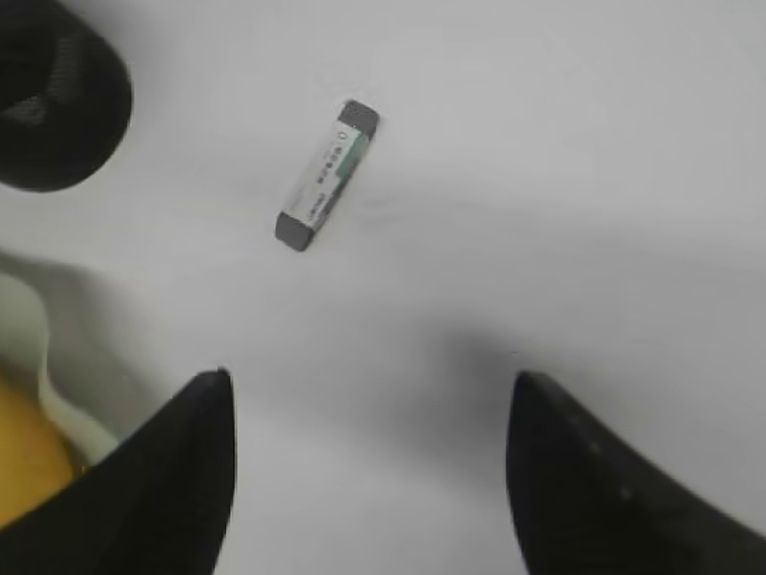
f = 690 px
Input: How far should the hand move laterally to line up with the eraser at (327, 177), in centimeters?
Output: 1.4 cm left
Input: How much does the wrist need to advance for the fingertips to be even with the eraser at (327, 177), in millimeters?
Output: about 173 mm
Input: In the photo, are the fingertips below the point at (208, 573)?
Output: no
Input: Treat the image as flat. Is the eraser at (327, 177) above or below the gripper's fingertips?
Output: above
